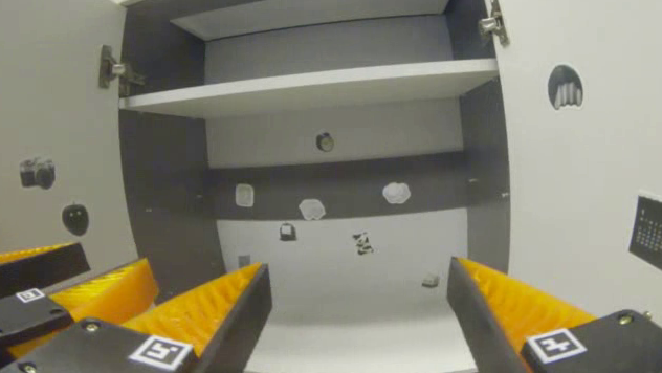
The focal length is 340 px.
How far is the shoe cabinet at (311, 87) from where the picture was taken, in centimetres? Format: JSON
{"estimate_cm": 32.2}
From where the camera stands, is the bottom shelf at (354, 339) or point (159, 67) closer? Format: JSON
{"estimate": "point (159, 67)"}
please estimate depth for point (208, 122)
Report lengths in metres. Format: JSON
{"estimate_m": 0.564}
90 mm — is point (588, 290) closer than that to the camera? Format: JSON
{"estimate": false}
